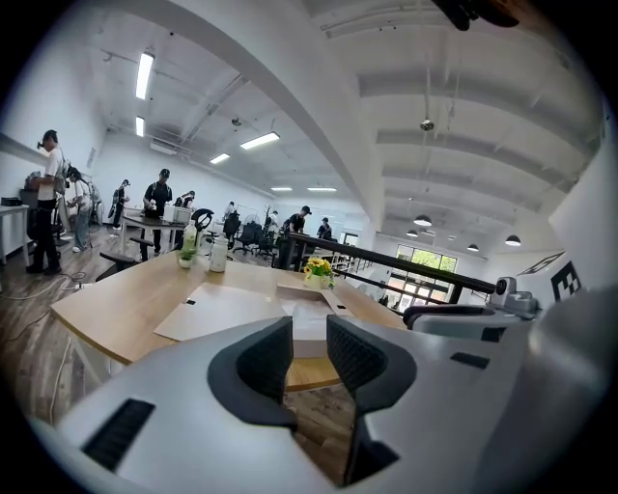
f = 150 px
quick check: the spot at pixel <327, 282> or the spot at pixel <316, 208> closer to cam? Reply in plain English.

The spot at pixel <327, 282> is in front.

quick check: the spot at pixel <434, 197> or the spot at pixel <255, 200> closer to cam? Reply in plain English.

The spot at pixel <434, 197> is in front.

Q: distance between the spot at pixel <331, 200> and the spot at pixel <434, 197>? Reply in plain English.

Just about 406 cm.

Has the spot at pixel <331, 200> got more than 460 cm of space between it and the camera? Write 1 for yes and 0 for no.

1

